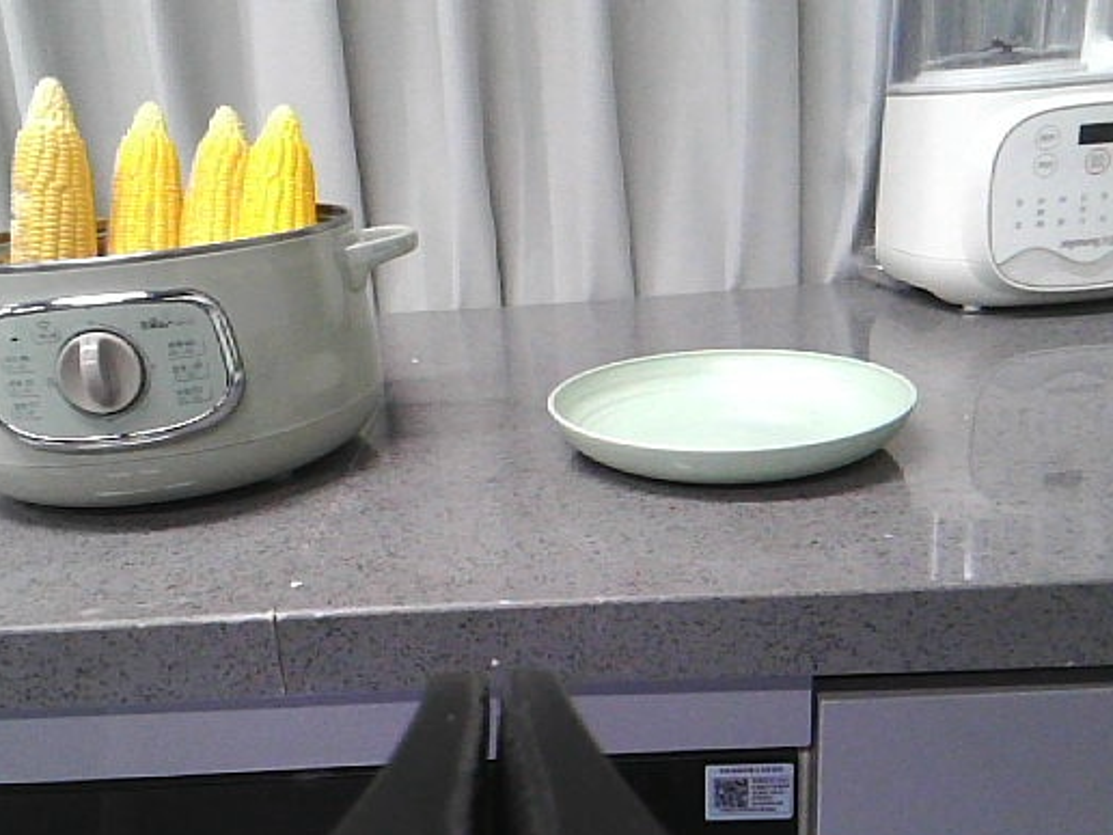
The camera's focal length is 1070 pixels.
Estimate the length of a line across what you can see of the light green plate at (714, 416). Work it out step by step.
Physical size ~ 18.6 cm
Opposite edges: (553, 416), (907, 416)
Apparent size = 907 - 553 = 354 px
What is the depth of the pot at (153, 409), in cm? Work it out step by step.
Physical size ~ 12.3 cm
Opposite edges: (140, 254), (162, 499)
Apparent size = sqrt((162 - 140)**2 + (499 - 254)**2) = 246 px
Distance = focal length * physical size / apparent size = 1070 * 12.3 / 246 = 53.5 cm
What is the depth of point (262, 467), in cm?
56.6
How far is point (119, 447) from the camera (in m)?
0.527
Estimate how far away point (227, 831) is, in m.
0.513
